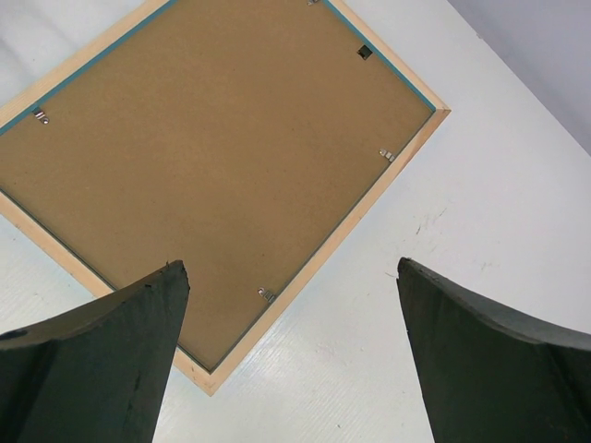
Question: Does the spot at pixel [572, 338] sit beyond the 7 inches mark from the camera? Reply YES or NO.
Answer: NO

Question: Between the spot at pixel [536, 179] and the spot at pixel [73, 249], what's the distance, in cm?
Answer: 57.2 centimeters

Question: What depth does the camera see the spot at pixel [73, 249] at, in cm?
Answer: 34.7 centimeters

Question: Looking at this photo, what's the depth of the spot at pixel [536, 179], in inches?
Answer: 19.4 inches

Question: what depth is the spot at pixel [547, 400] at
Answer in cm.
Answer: 6.2 centimeters

